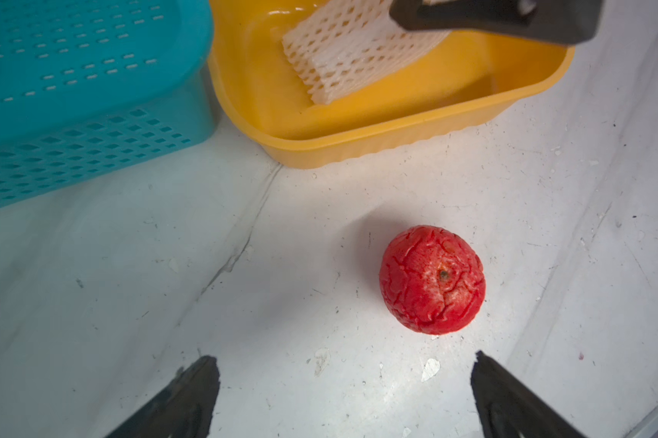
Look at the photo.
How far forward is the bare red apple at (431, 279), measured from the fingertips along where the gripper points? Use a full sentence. Along the tool axis, the bare red apple at (431, 279) sits beyond the tool tip by 0.057 metres.
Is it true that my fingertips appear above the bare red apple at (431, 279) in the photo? No.
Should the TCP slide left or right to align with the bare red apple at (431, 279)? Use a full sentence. The bare red apple at (431, 279) is positioned to the gripper's right.
